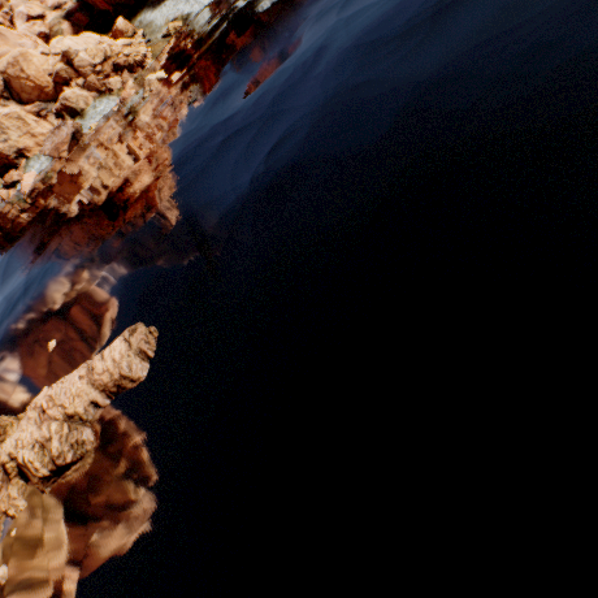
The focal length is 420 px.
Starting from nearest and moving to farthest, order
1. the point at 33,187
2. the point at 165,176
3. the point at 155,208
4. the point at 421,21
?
the point at 421,21
the point at 155,208
the point at 165,176
the point at 33,187

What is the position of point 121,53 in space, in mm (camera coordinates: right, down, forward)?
(-17431, -24126, 37517)

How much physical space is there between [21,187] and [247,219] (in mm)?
32938

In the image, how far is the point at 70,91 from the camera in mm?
37715

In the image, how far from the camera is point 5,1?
61.5m

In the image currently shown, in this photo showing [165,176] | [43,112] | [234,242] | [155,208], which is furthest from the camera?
[43,112]

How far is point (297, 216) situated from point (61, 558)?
1074 cm

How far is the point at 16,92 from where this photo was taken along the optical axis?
3812cm

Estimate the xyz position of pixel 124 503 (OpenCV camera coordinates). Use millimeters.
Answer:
(-4235, 4841, 10280)

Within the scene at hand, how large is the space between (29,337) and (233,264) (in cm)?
1173

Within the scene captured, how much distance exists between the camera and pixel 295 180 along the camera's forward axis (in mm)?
13729

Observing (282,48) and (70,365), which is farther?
(282,48)

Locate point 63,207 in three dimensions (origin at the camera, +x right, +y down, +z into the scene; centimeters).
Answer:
(-1617, -636, 2695)

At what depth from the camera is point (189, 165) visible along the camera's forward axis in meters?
19.3

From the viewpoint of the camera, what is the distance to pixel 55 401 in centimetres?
1303

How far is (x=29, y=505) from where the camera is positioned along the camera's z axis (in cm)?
1213

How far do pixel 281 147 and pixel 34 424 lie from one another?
41.5 ft

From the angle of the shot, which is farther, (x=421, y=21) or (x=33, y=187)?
(x=33, y=187)

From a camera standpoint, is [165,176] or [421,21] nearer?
[421,21]

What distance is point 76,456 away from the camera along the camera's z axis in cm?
1181

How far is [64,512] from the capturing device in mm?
11199

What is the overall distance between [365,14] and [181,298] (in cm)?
1517

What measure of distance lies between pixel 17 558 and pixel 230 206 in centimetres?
1202
